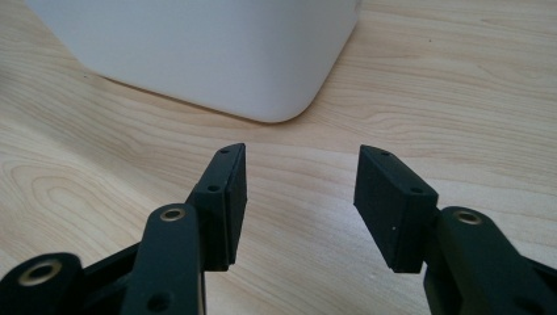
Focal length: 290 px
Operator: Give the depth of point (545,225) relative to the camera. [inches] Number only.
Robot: 6.0
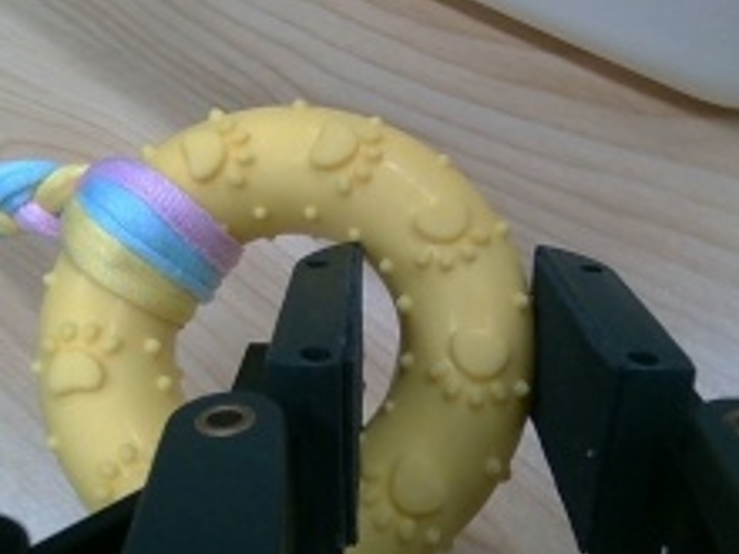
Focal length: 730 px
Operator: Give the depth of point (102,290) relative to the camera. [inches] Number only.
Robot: 3.8
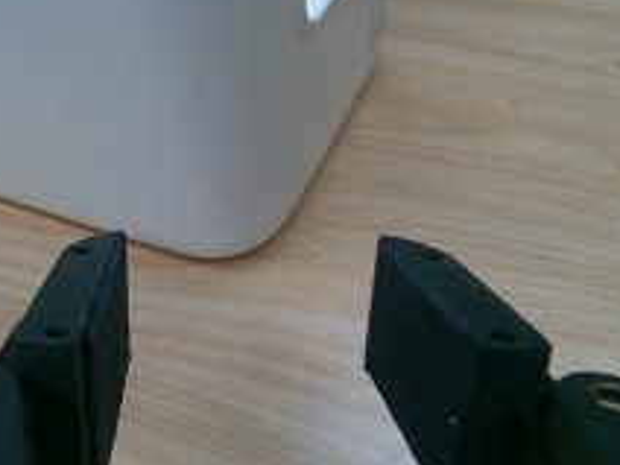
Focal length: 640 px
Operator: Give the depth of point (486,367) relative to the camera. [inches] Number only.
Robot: 3.0
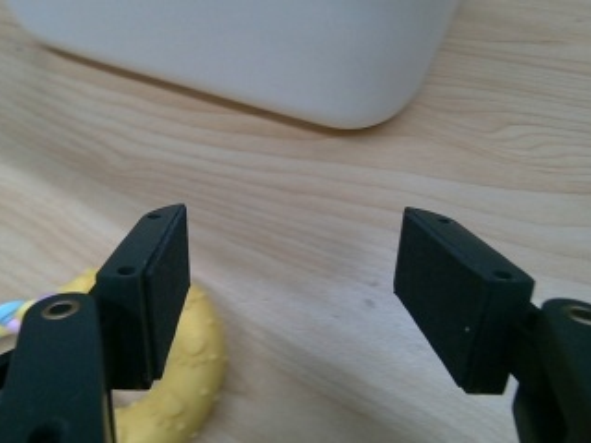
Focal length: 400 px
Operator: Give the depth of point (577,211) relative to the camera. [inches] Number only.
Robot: 6.7
